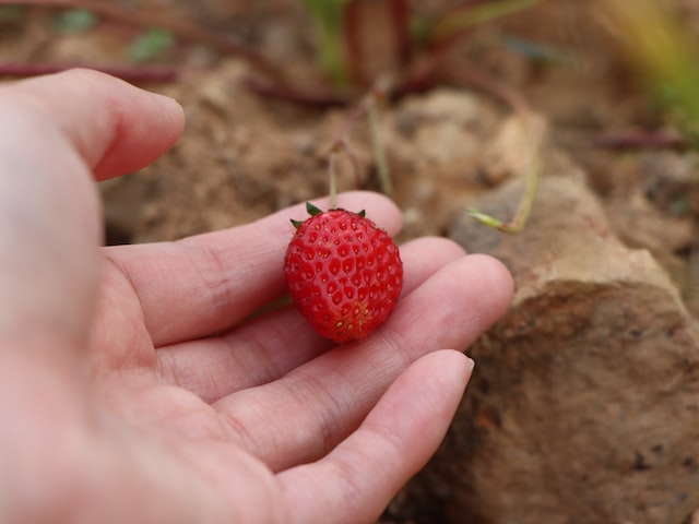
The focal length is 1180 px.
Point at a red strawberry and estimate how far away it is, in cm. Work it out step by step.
Location: (343, 273)
Endpoints: (309, 203), (364, 335)
Span in the image = sqrt((364 - 309)**2 + (335 - 203)**2) = 143 px
Actual span ~ 2.3 cm
Distance from the camera = focal length * actual span / span in the image = 1180 * 2.3 / 143 = 19.0 cm
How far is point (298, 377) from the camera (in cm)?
19.1
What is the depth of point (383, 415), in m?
0.18
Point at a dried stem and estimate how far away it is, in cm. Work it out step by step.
Location: (525, 118)
Endpoints: (486, 72), (521, 229)
Span in the image = sqrt((521 - 486)**2 + (229 - 72)**2) = 161 px
Actual span ~ 3.6 cm
Distance from the camera = focal length * actual span / span in the image = 1180 * 3.6 / 161 = 26.4 cm
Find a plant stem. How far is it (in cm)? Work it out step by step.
Location: (379, 147)
Endpoints: (372, 95), (389, 195)
Span in the image = sqrt((389 - 372)**2 + (195 - 95)**2) = 101 px
Actual span ~ 2.1 cm
Distance from the camera = focal length * actual span / span in the image = 1180 * 2.1 / 101 = 24.5 cm
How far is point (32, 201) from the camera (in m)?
0.16
